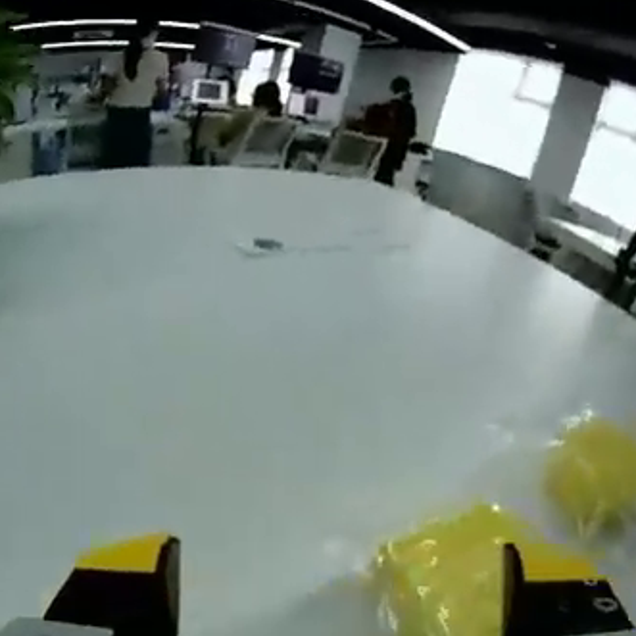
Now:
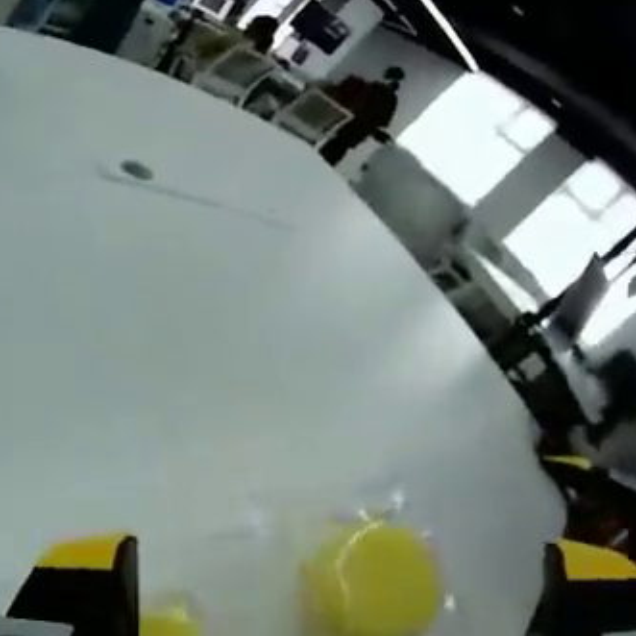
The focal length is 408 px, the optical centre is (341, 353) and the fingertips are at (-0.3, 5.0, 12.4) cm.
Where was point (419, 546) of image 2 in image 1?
[623, 427]
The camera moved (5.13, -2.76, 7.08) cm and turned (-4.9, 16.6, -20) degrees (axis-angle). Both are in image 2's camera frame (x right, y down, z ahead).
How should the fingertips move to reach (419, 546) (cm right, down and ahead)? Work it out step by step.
Same point in image 1: (623, 427)
Lens distortion: too large to triangulate
Depth ~ 22.4 cm
Right of the camera ~ 4.7 cm
Down from the camera ~ 11.7 cm
Offset = (right, down, depth) - fingertips = (4.7, 11.7, 22.4) - (-0.3, 5.0, 12.4) = (5.0, 6.7, 10.0) cm
Between the fingers? no
